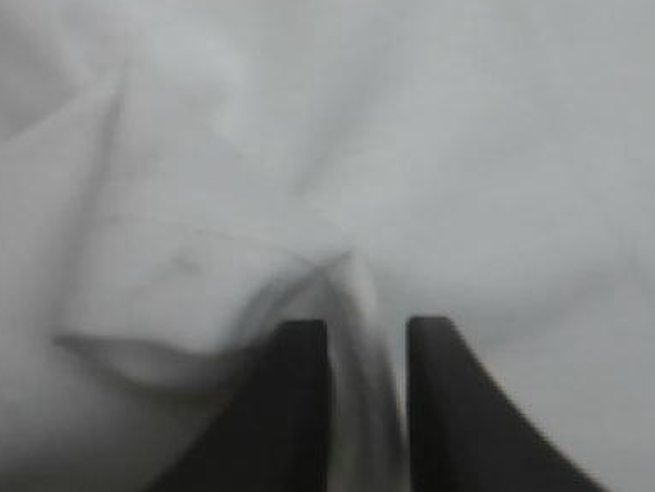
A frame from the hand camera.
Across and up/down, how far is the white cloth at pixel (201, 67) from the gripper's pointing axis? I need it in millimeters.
left by 25 mm, up by 40 mm
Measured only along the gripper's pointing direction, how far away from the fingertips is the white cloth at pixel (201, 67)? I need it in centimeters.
~2.1 cm
